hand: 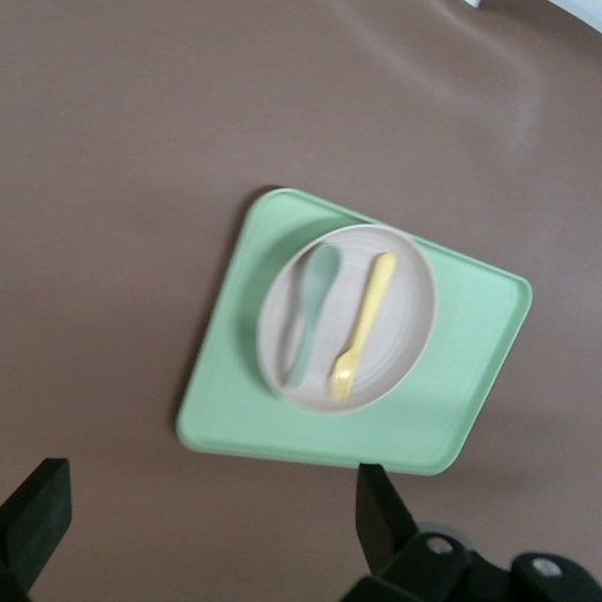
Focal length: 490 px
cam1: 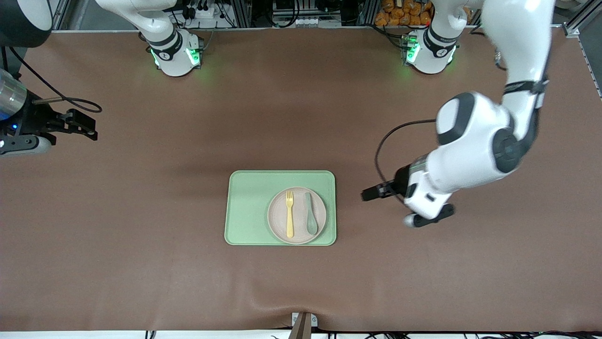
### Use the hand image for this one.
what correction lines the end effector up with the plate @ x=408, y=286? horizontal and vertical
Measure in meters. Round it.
Right: 0.18 metres, then up: 0.05 metres

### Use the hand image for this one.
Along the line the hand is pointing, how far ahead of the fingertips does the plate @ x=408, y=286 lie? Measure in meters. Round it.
Roughly 0.33 metres

